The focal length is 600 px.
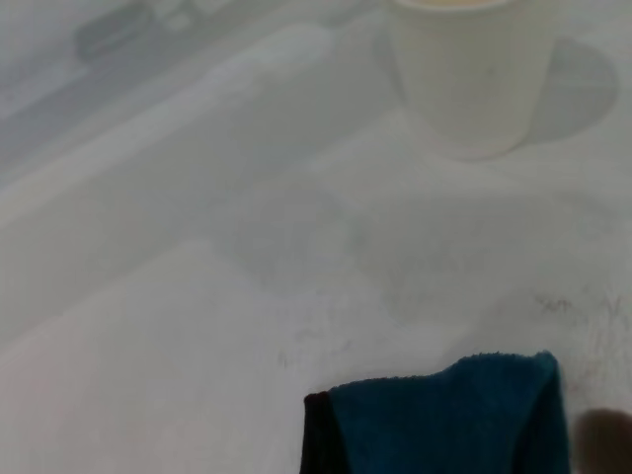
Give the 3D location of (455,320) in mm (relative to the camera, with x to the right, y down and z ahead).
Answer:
(55, 34, 247)

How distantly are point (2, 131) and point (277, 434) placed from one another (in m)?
0.280

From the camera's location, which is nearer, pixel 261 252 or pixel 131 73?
pixel 261 252

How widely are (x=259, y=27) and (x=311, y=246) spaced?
176 millimetres

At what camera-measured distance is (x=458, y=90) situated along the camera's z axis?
24.8cm

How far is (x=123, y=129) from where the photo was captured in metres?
0.360

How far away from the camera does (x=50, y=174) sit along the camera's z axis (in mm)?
353

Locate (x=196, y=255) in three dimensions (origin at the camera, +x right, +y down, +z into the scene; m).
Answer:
(-0.063, 0.008, 0.296)

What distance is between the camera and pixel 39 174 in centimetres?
35.6

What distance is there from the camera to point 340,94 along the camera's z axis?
33.6cm

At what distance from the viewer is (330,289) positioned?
26.8 cm

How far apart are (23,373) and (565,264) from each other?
0.247 metres

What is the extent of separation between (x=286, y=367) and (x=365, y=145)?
4.89 inches

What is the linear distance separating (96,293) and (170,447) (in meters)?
0.092

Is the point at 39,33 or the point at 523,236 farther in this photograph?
the point at 39,33

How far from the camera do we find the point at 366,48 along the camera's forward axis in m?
0.352

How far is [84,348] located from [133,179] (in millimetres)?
100

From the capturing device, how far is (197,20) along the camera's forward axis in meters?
0.403

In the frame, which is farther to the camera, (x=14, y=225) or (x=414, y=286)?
(x=14, y=225)

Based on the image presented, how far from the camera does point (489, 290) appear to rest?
0.822ft

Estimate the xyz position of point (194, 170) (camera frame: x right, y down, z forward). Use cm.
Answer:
(-7.1, -3.7, 32.8)
